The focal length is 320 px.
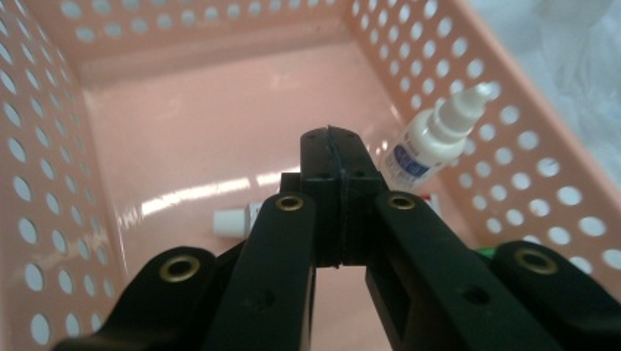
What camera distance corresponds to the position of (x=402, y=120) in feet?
0.74

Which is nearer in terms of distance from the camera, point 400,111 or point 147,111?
point 147,111

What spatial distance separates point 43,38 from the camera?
17.0cm

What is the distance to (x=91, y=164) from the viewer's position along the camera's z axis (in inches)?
6.65

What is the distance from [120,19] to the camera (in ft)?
0.62

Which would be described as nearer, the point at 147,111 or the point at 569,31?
the point at 147,111

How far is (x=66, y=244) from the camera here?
120 mm

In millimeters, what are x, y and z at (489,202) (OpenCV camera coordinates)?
(101, 15, 179)

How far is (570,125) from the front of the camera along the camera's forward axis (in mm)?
255

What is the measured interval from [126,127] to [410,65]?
18.1 centimetres

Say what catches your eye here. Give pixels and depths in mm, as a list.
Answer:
- dropper bottle [431,144]: 159 mm

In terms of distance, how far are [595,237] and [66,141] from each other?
0.24 metres

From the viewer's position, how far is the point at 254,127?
0.21m

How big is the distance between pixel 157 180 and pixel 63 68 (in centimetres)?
8.5

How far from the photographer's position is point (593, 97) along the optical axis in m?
0.27

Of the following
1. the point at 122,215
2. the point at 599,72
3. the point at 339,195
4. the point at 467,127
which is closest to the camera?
the point at 339,195

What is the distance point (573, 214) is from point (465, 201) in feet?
0.19

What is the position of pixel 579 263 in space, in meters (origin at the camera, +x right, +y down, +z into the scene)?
(0.123, 0.040, 0.145)
